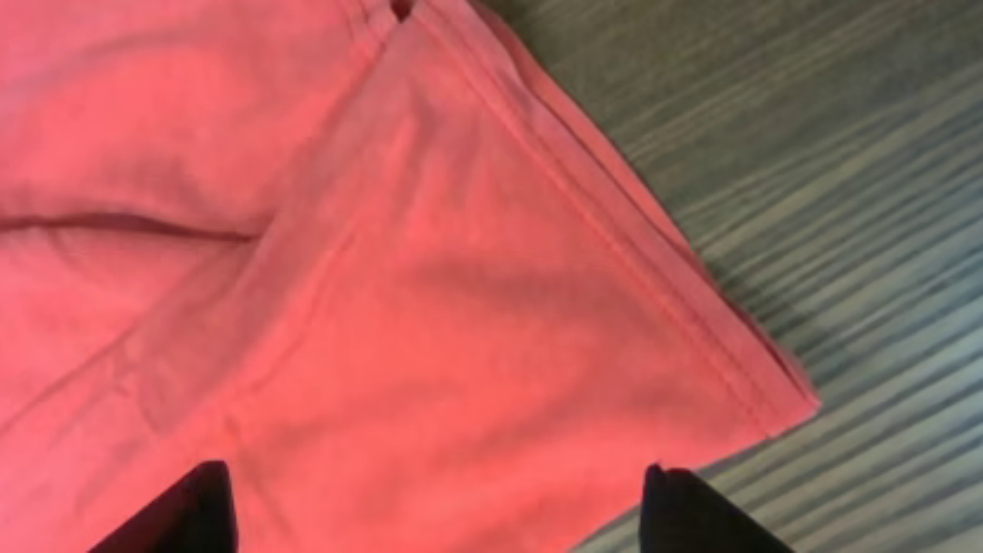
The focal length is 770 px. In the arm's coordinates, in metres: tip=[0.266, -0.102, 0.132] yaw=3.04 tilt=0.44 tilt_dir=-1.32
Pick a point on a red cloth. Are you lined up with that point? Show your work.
Red cloth: at (157, 213)
Going straight down, the gripper lands at: (533, 325)
Error right in the image ≈ -0.127 m
Error up in the image ≈ 0.034 m
Image right, in the arm's axes = (cos(yaw), sin(yaw)) = (cos(3.04), sin(3.04)) = (-0.995, 0.101)
Image up, in the arm's axes = (-sin(yaw), cos(yaw)) = (-0.101, -0.995)
Move = error right · image right + error up · image up = -0.127 · (-0.995, 0.101) + 0.034 · (-0.101, -0.995) = (0.123, -0.047) m
Goal = tip + move = (0.266, -0.102) + (0.123, -0.047) = (0.389, -0.149) m
Distance to move = √(0.123² + (-0.047)²) = 0.132 m
Lined up (within 0.02 m)? 0.132 ≥ 0.02, so no
